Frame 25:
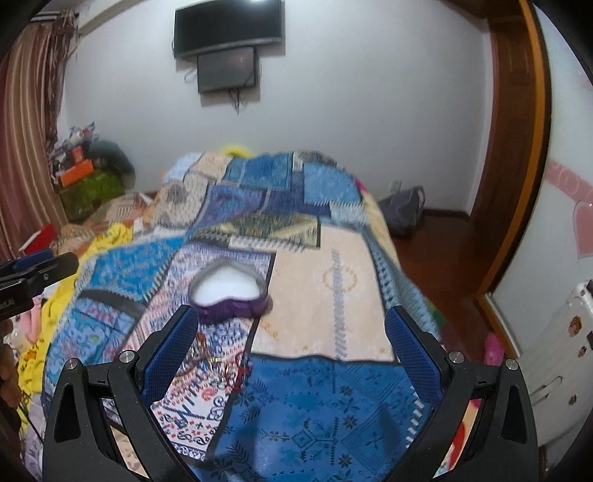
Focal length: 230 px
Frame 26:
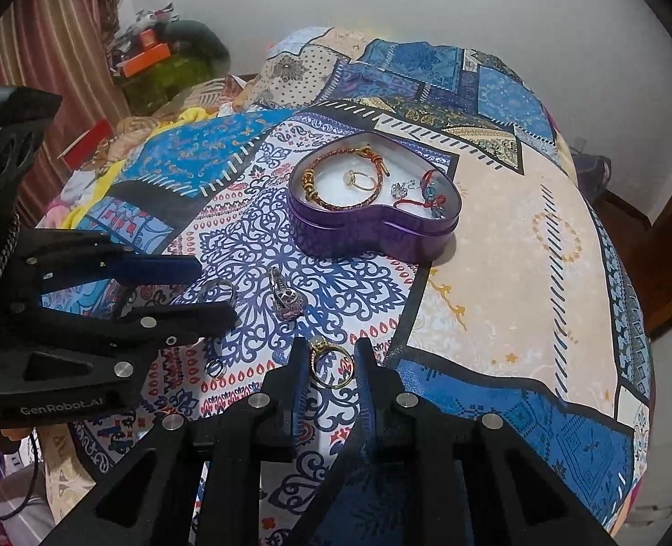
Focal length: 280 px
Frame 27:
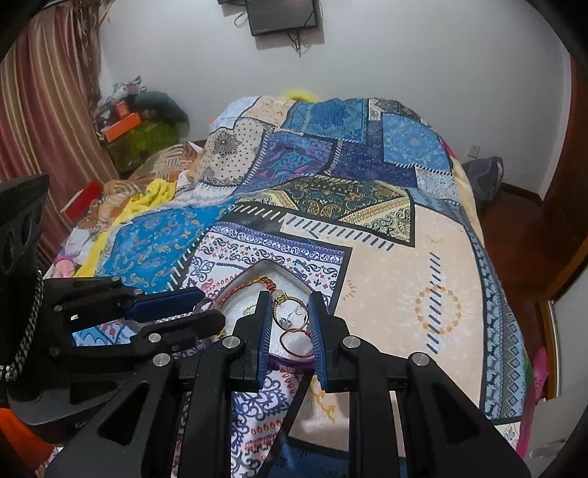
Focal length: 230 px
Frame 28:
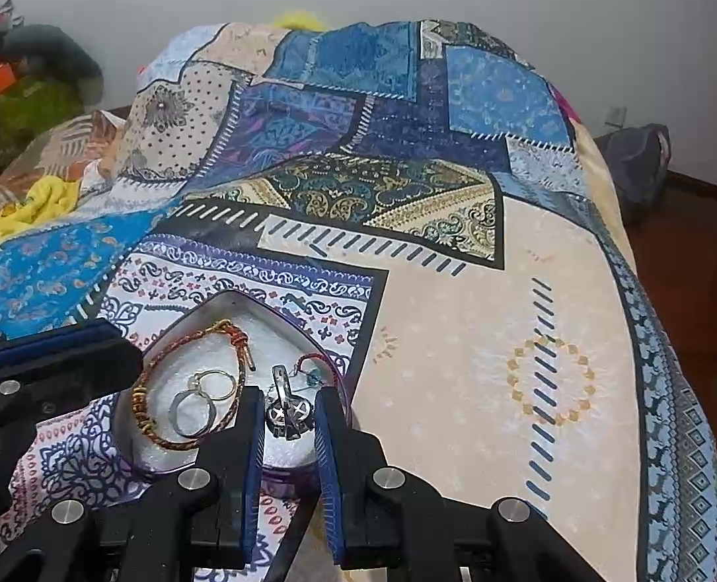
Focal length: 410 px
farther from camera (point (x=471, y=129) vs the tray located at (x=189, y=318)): point (x=471, y=129)
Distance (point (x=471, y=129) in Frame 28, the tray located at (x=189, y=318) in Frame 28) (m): 0.50
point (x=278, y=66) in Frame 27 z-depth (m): 1.08
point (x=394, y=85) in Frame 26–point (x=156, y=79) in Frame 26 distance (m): 1.39
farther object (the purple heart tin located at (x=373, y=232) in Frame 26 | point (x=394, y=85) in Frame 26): point (x=394, y=85) in Frame 26
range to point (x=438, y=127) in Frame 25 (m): 1.31
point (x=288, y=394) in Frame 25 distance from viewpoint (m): 0.17
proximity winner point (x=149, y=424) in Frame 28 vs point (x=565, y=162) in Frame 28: point (x=149, y=424) in Frame 28
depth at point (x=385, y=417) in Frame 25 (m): 0.15
